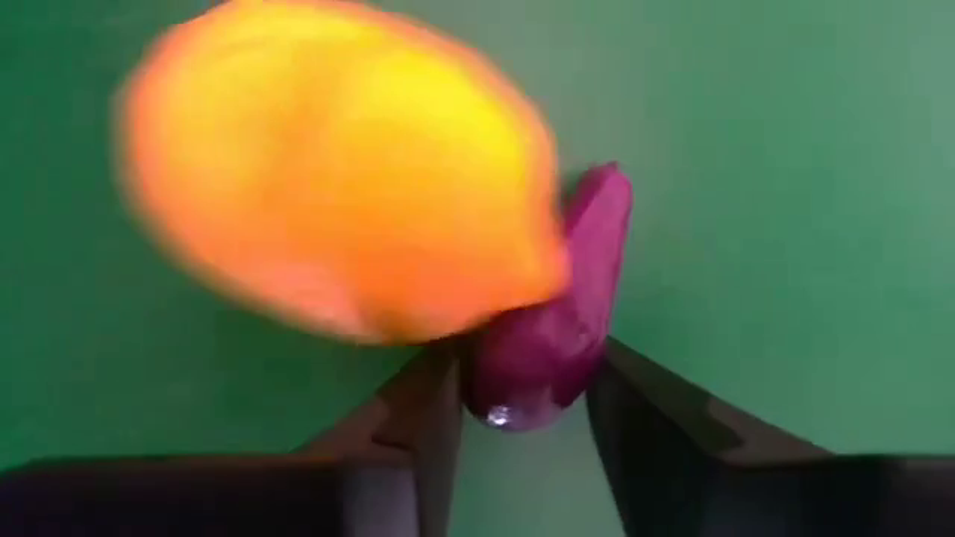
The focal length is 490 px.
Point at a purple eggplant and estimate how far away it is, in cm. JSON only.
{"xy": [560, 305], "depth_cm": 8.9}
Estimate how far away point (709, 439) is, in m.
0.063
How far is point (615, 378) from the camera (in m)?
0.086
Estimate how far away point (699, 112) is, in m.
0.109
